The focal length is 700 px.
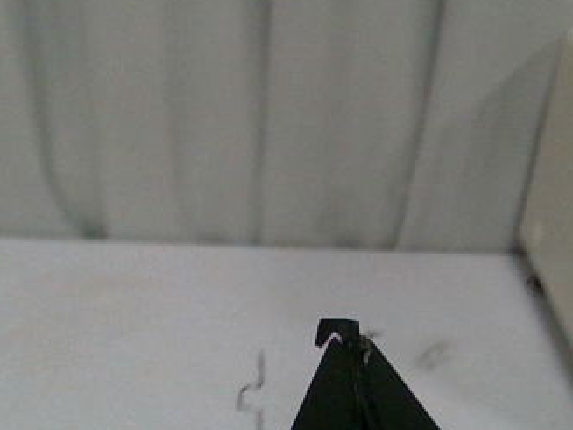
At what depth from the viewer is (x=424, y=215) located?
1.864 ft

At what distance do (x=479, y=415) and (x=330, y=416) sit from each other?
399 millimetres

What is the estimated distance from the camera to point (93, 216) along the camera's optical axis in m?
0.583

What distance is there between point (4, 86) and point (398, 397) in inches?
19.24

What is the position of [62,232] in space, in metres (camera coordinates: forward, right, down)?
(0.590, -0.190, 0.015)

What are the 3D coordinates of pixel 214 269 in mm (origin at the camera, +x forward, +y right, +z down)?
(566, -58, 43)

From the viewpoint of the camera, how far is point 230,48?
490 millimetres

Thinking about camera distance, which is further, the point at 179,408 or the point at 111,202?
the point at 111,202

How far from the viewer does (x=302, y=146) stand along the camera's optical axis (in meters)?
0.535

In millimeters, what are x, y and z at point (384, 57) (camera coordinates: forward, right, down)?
(493, 69, -112)

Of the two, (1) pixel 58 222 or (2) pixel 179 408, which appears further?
(1) pixel 58 222

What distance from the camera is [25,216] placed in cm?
57.7

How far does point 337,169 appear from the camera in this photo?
0.547 m

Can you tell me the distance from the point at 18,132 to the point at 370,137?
10.56 inches

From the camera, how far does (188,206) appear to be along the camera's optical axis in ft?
1.872

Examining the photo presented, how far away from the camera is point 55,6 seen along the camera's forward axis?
48.1cm

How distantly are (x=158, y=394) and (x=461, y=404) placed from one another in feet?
0.643

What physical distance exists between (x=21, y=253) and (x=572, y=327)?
1.389 ft

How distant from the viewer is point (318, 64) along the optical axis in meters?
0.495

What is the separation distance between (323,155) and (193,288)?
144mm
